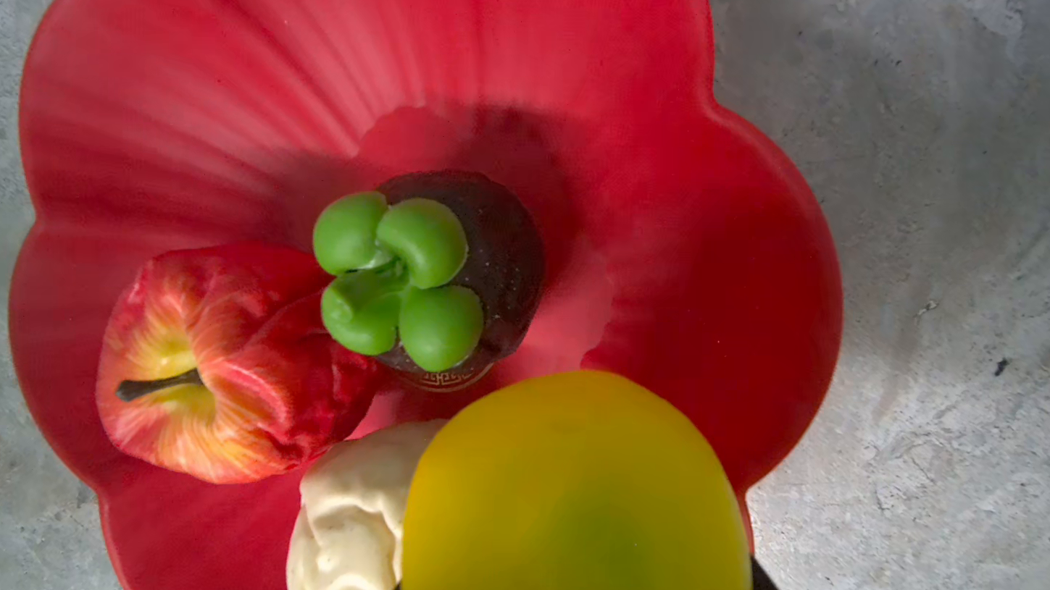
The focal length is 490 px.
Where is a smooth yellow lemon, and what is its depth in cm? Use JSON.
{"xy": [575, 546], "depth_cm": 6.5}
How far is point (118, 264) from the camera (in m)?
0.169
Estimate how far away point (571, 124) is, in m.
0.156
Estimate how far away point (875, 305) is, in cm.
15.4
